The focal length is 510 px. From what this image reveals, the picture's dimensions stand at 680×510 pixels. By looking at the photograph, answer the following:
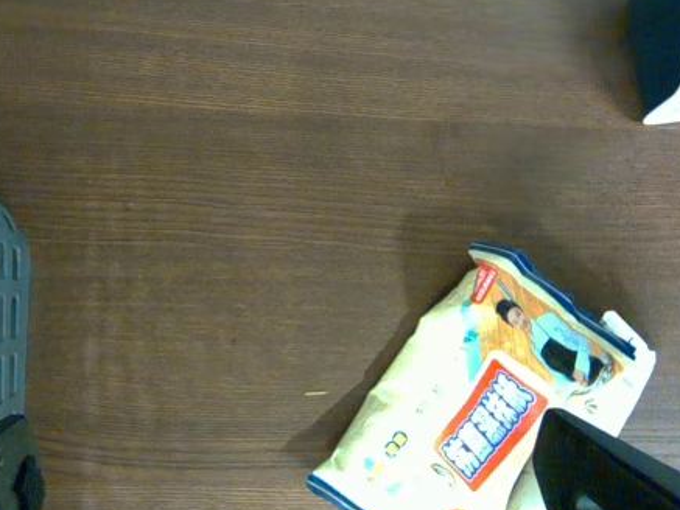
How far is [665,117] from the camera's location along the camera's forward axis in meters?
0.427

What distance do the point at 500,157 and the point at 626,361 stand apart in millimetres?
173

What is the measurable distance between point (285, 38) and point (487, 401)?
1.022 feet

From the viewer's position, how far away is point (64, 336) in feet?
1.151

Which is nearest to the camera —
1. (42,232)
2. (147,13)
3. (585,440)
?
(585,440)

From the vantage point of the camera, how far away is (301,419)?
14.59 inches

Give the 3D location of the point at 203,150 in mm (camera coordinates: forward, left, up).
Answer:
(381, 106, 81)

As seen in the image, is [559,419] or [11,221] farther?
[11,221]

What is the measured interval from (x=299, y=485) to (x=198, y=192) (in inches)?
9.10

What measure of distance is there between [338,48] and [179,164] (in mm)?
156

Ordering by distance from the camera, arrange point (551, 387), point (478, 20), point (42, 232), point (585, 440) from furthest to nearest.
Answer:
point (478, 20)
point (42, 232)
point (551, 387)
point (585, 440)

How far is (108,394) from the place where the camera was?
351mm

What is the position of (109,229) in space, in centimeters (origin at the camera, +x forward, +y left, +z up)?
(36.4, 17.3, 1.9)

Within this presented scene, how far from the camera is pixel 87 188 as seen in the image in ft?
1.197

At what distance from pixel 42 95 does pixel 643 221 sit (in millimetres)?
483

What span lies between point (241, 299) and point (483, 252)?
6.96 inches

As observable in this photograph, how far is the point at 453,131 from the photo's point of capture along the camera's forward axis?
0.412 m

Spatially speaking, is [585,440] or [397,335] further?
[397,335]

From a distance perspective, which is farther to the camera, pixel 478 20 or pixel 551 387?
pixel 478 20

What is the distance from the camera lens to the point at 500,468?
352mm

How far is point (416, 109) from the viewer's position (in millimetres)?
410

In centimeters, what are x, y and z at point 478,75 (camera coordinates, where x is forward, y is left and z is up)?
(42.0, -11.0, 14.5)

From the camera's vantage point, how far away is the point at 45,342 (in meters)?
0.348
